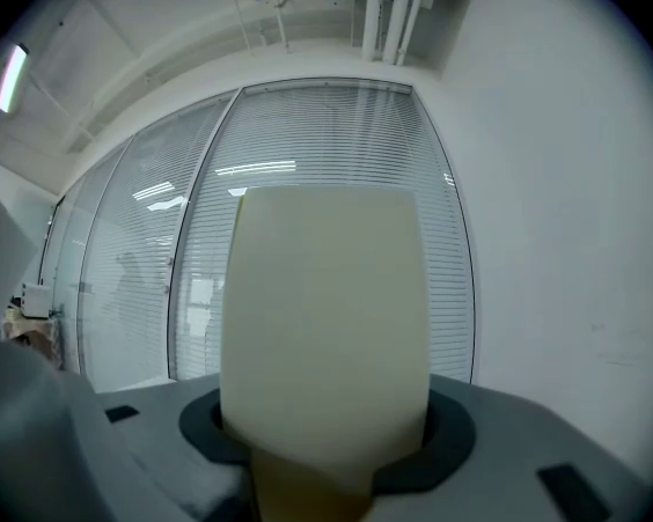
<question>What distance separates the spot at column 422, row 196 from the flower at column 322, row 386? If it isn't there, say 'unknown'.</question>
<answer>unknown</answer>
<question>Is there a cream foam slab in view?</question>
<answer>yes</answer>
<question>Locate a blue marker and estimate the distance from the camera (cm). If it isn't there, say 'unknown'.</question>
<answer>unknown</answer>
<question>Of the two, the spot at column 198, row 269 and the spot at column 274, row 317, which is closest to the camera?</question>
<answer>the spot at column 274, row 317</answer>
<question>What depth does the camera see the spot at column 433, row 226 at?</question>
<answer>57.7 cm</answer>
